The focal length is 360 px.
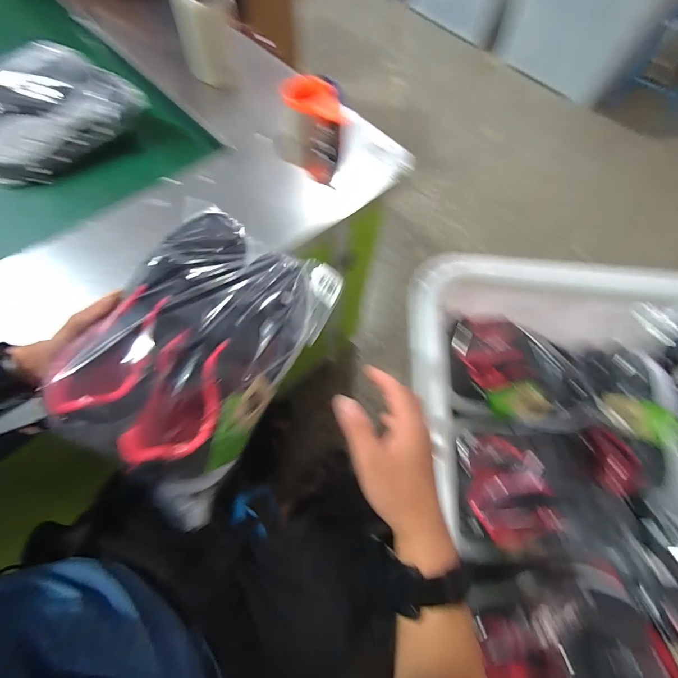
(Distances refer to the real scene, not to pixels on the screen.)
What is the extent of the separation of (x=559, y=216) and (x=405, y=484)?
1.904 meters

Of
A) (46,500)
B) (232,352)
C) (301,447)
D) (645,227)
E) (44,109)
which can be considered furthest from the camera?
(645,227)

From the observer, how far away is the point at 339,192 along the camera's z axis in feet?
2.041

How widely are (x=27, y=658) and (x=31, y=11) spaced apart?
1.496 meters

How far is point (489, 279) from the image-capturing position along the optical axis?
62.4 centimetres

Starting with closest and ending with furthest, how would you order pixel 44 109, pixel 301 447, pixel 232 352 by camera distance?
pixel 232 352
pixel 44 109
pixel 301 447

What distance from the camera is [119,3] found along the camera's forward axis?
3.014ft

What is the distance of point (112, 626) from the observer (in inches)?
12.08

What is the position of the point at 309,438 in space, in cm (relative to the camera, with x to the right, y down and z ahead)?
(-8.9, 30.2, 107.8)

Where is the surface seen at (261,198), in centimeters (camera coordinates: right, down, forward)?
(-13.7, -24.7, 62.9)

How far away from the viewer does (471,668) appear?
0.242 meters

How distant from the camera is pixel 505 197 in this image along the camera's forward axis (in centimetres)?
176.3

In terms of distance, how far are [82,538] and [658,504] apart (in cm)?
80.5

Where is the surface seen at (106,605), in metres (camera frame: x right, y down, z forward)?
(-0.210, 0.241, 0.322)

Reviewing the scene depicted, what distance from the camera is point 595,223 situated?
1.775m

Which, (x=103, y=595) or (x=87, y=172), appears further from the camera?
(x=87, y=172)

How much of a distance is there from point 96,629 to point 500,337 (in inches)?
25.52

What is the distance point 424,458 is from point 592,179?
217.8 cm

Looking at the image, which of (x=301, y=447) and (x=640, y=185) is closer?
(x=301, y=447)

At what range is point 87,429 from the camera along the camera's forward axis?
330 mm

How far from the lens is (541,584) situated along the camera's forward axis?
0.500 metres

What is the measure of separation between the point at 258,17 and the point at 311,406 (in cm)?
183.8

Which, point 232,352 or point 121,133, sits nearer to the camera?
point 232,352
